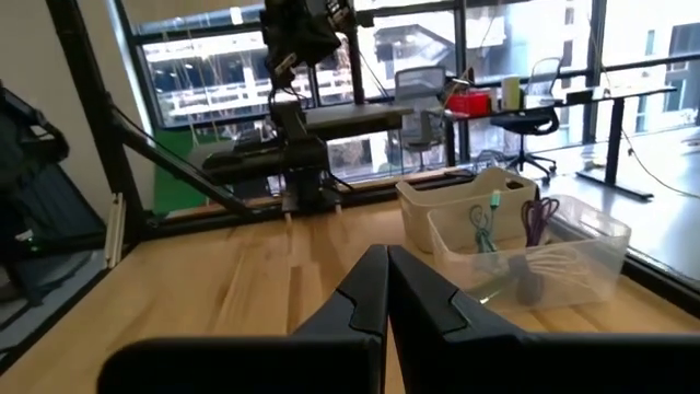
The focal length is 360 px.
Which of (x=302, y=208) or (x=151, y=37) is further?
(x=151, y=37)

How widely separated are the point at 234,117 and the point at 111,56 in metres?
1.106

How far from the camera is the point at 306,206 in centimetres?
75.5

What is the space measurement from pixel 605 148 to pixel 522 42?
147.1cm

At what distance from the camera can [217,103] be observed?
3.410 metres

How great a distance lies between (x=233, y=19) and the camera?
3299mm

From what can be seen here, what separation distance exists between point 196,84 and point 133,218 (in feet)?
10.013

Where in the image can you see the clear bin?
(534,254)

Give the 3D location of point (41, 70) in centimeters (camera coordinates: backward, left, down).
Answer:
(-253.6, 228.3, -91.2)

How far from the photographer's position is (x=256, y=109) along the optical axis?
348.7 centimetres

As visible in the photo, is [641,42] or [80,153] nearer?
[80,153]

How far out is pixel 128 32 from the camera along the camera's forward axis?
311.8 centimetres

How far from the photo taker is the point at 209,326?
428 mm

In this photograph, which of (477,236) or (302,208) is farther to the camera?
(302,208)

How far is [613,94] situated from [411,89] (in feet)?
4.783

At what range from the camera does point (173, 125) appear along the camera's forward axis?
3.380m

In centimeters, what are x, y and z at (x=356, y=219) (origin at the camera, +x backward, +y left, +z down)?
(-70.4, 0.2, 4.4)

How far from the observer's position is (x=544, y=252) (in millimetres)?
353
